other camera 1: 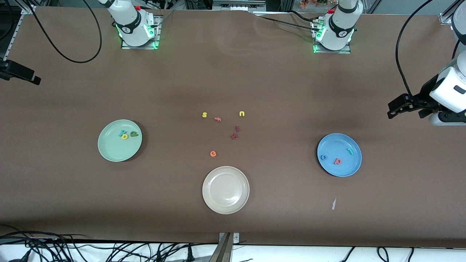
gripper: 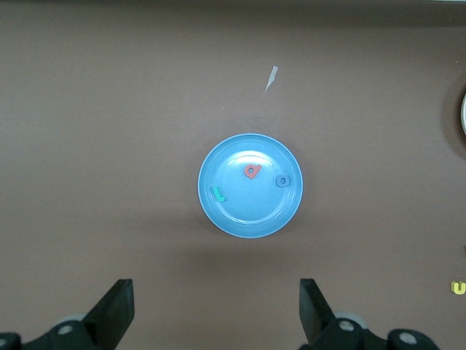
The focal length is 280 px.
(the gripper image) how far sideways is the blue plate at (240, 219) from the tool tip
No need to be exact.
right by 20 mm
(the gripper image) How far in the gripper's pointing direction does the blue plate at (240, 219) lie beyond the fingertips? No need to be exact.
386 mm
